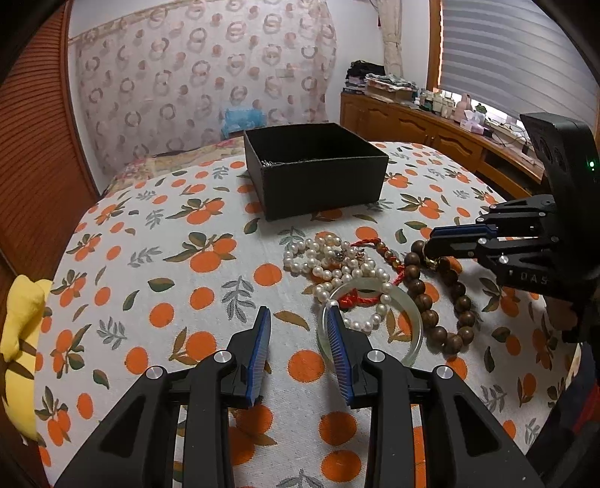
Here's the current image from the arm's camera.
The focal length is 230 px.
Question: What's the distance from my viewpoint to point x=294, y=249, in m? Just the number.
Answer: 0.188

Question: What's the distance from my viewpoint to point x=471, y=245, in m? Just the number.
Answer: 0.136

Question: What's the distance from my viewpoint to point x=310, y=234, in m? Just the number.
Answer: 0.205

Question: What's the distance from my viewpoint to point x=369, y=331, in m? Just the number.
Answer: 0.140

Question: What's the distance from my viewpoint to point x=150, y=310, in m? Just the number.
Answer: 0.146

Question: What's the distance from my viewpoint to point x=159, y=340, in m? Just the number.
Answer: 0.130

